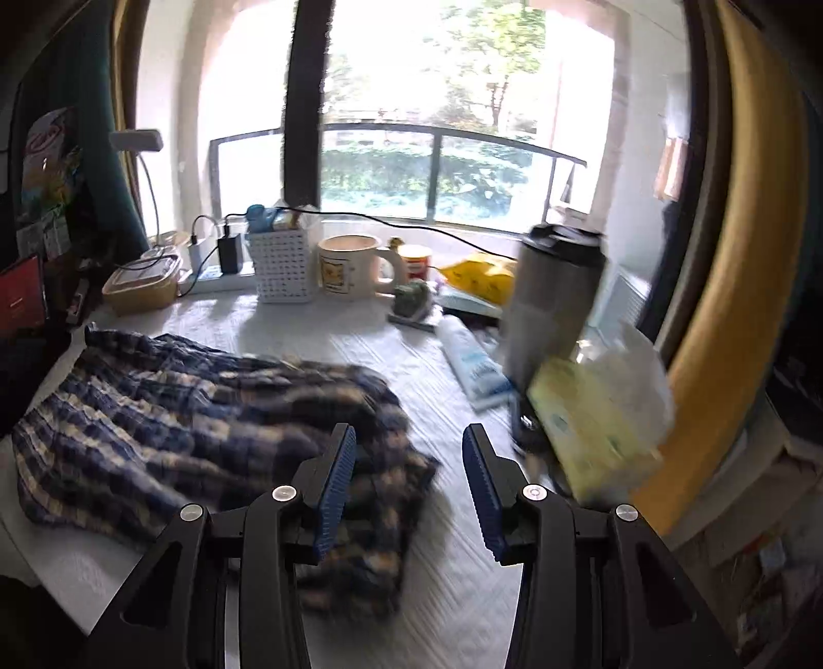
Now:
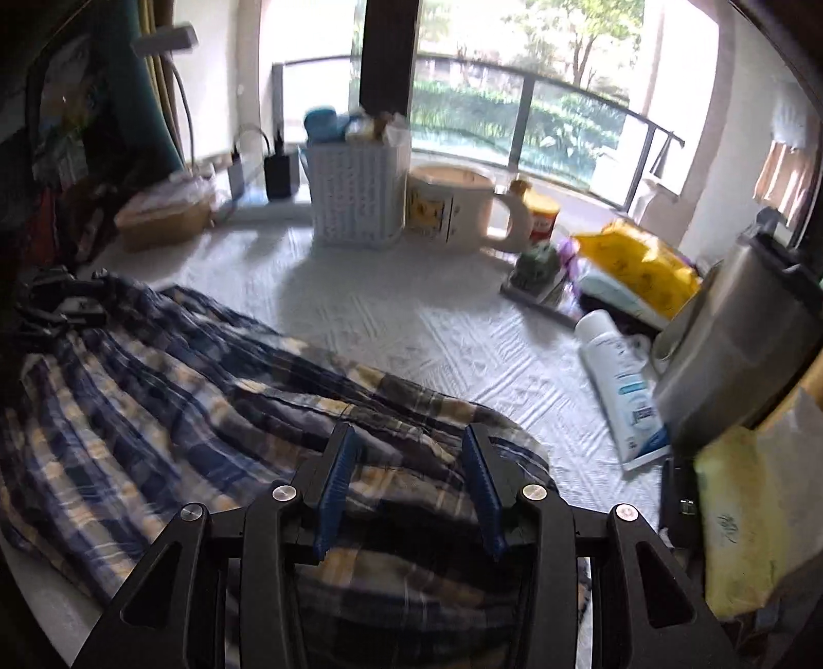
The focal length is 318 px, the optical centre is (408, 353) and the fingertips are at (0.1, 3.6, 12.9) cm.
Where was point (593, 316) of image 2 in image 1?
[446, 319]
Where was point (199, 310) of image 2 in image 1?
[187, 346]
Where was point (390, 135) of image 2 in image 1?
[303, 221]
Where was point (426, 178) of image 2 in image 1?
[331, 248]
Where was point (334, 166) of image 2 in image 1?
[267, 248]
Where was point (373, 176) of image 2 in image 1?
[294, 252]
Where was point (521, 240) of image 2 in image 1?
[402, 281]
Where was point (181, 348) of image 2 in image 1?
[180, 366]
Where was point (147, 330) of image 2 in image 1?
[152, 362]
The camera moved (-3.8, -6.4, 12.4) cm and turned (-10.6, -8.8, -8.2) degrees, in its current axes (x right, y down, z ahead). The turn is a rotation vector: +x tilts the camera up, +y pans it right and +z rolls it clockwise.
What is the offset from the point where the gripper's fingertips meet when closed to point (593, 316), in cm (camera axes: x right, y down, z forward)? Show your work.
In image 1: (446, 319)
Lens distortion: too large to triangulate
Depth ≈ 21.4 cm
Right of the camera ≈ 14.3 cm
Down from the camera ≈ -2.8 cm
Offset = (right, down, depth) - fingertips = (14.3, -2.8, 21.4) - (0.1, 3.6, 12.9) = (14.2, -6.4, 8.5) cm
Is that point where the fingertips would close? no
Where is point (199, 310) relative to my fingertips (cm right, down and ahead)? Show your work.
In image 1: (187, 346)
Lens distortion: too large to triangulate
Depth ≈ 20.3 cm
Right of the camera ≈ -16.0 cm
Down from the camera ≈ -3.3 cm
Offset = (right, down, depth) - fingertips = (-16.0, -3.3, 20.3) - (0.1, 3.6, 12.9) = (-16.1, -6.9, 7.4) cm
Is that point where the fingertips would close? no
